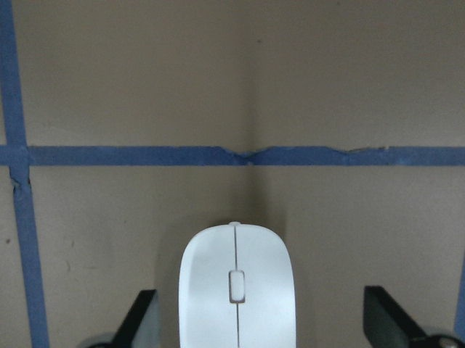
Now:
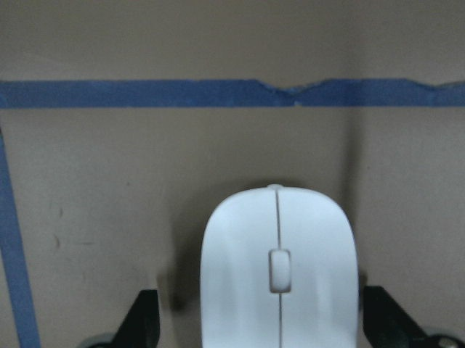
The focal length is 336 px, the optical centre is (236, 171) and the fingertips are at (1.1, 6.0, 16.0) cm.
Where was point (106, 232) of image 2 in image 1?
[107, 258]
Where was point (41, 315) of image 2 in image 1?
[52, 326]
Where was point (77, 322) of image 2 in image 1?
[81, 331]
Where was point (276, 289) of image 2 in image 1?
[234, 300]
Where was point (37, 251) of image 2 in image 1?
[52, 275]
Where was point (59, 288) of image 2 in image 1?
[68, 304]
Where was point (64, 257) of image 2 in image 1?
[73, 279]
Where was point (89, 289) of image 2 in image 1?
[92, 304]
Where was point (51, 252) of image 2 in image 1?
[63, 275]
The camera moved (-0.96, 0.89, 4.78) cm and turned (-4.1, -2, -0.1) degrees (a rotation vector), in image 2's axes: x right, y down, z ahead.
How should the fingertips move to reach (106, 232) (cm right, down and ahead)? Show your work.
Same point in image 1: (107, 258)
Lens distortion: small
Without the rotation = (107, 258) rotated by (4.1, 2, 0.1) degrees = (122, 232)
Parallax in x = 122 - 106 = 16 px
Pixels from centre = 122 - 236 = -114 px
Depth = (focal length * move right - pixels from centre * move ahead) / parallax = (336 * (-0.96) - (-114) * 4.78) / 16 = (-322.56 - (-544.92)) / 16 = 222.36 / 16 = 13.9 cm
Right of the camera = (x - centre x) * depth / focal length = (106 - 236) * 13.9 / 336 = -5.4 cm
Down from the camera = (y - centre y) * depth / focal length = (232 - 171) * 13.9 / 336 = 2.5 cm
Offset = (right, down, depth) - fingertips = (-5.4, 2.5, 13.9) - (1.1, 6.0, 16.0) = (-6.5, -3.5, -2.1) cm
Would closing now pinch that exact spot? no
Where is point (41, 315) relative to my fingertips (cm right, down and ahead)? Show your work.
Same point in image 1: (52, 326)
Lens distortion: small
Without the rotation = (52, 326) rotated by (4.1, 2, 0.1) degrees = (72, 295)
Parallax in x = 72 - 41 = 31 px
Pixels from centre = 72 - 236 = -164 px
Depth = (focal length * move right - pixels from centre * move ahead) / parallax = (336 * (-0.96) - (-164) * 4.78) / 31 = (-322.56 - (-783.92)) / 31 = 461.36 / 31 = 14.9 cm
Right of the camera = (x - centre x) * depth / focal length = (41 - 236) * 14.9 / 336 = -8.6 cm
Down from the camera = (y - centre y) * depth / focal length = (315 - 171) * 14.9 / 336 = 6.4 cm
Offset = (right, down, depth) - fingertips = (-8.6, 6.4, 14.9) - (1.1, 6.0, 16.0) = (-9.7, 0.4, -1.1) cm
Would closing now pinch that exact spot? no
